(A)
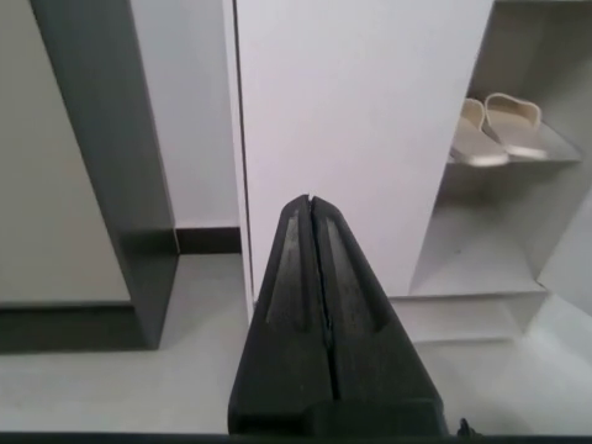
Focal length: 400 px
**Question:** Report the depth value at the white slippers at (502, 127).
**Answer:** About 61 centimetres from the camera.

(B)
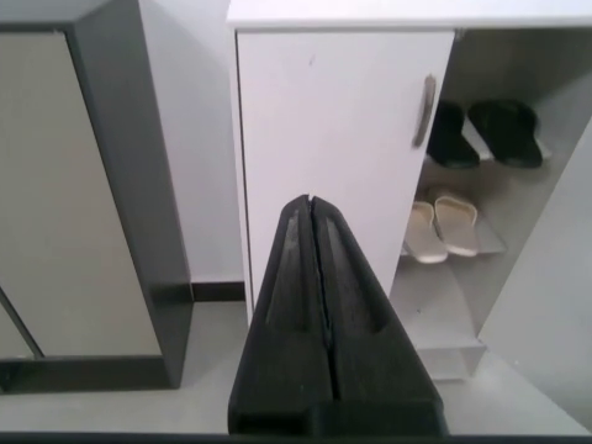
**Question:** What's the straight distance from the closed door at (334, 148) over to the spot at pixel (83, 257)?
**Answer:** Roughly 41 centimetres.

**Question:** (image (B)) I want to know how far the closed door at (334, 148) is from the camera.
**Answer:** The depth is 54 centimetres.

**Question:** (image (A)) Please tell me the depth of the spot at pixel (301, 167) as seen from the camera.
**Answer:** Its depth is about 49 centimetres.

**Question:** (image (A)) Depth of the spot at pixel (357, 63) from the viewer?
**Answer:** That's 42 centimetres.

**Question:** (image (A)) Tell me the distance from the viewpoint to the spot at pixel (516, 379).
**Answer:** Approximately 70 centimetres.

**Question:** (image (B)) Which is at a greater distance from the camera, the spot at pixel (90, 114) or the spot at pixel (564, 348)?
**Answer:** The spot at pixel (564, 348) is the farther one.

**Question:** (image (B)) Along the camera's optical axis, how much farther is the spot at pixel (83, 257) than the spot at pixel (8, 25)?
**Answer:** Approximately 20 centimetres.

